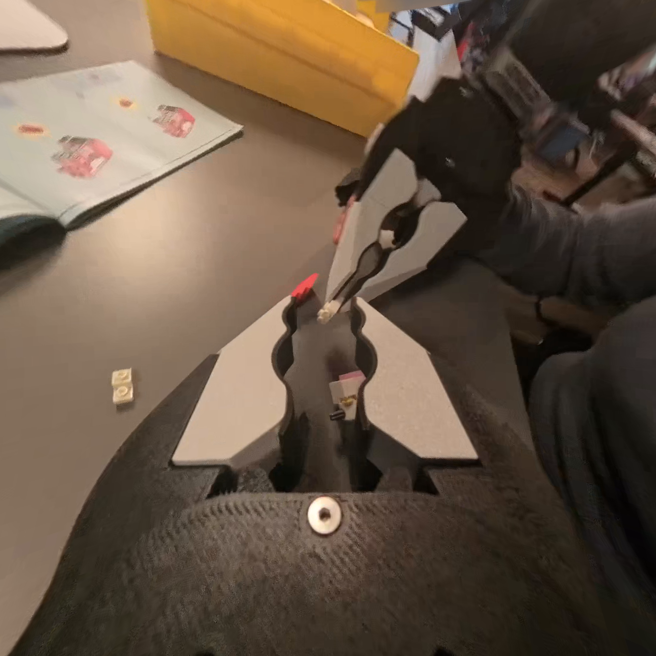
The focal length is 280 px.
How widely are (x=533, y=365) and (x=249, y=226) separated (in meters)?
0.41

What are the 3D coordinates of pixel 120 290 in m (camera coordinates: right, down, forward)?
(-0.124, -0.023, 0.164)

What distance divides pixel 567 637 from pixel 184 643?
0.172ft

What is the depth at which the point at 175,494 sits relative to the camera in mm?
57

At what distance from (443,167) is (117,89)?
29.4cm

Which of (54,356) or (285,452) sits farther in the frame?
(54,356)

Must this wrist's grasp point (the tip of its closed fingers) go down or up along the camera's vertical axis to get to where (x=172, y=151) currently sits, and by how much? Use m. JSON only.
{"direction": "up", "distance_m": 0.135}

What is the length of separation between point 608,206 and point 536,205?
0.09 m

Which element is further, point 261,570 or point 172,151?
point 172,151

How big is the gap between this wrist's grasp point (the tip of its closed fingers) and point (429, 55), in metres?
0.95

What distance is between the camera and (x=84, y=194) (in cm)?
18.2

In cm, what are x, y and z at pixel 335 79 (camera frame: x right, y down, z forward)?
(0.9, -28.7, 31.8)

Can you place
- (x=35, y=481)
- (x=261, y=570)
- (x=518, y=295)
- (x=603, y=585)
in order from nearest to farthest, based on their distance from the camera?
1. (x=261, y=570)
2. (x=35, y=481)
3. (x=603, y=585)
4. (x=518, y=295)

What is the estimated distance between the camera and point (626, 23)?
96 mm

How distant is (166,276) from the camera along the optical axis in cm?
17.9

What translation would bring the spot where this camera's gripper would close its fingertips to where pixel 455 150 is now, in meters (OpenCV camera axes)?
(0.078, -0.094, 0.017)

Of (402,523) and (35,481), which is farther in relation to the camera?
(35,481)

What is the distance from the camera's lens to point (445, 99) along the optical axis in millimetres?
165

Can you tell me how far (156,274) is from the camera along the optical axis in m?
0.18

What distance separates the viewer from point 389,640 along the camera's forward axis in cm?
3.8

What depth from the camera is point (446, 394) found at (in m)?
0.08

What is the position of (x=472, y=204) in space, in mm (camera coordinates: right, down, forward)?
(93, -80, 178)

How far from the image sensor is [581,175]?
3.57 meters

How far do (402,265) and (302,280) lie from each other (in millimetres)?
81

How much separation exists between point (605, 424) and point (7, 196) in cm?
45.6

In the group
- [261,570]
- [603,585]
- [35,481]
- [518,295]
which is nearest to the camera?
[261,570]

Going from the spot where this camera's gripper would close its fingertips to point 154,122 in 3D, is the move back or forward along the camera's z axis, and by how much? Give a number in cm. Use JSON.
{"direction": "forward", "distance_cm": 9.0}
